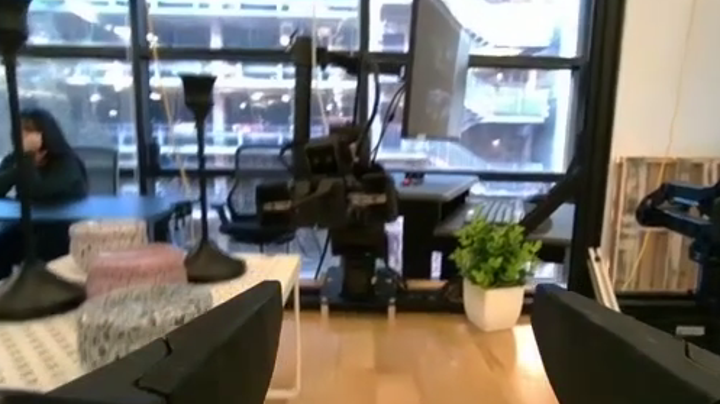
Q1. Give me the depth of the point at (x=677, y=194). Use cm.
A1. 93.5 cm, roughly.

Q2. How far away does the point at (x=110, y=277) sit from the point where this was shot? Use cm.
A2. It's roughly 29.5 cm from the lens.

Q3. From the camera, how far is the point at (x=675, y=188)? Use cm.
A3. Around 93.3 cm.

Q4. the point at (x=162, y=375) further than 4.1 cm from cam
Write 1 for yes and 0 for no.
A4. 1

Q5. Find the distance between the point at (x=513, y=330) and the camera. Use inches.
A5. Estimated at 27.7 in.

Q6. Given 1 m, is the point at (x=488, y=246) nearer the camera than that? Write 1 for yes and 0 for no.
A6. 1

